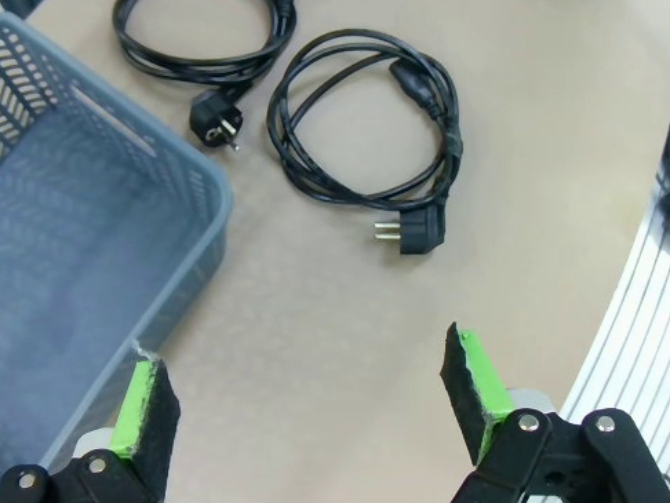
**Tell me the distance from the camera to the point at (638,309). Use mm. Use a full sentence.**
The distance from the camera to the point at (638,309) is 564 millimetres.

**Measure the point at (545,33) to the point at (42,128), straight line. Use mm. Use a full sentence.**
A string stretched from the point at (545,33) to the point at (42,128) would measure 485 millimetres.

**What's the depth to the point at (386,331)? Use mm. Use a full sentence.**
The camera sees the point at (386,331) at a depth of 375 millimetres.

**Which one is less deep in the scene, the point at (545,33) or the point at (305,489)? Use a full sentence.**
Weighing the point at (545,33) against the point at (305,489) for camera distance, the nearer is the point at (305,489).

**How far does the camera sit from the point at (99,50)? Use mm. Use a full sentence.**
Along the camera's viewing axis, the point at (99,50) is 383 millimetres out.

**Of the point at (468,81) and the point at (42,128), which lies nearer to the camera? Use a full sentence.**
When the point at (468,81) and the point at (42,128) are compared by distance to the camera, the closer is the point at (42,128).

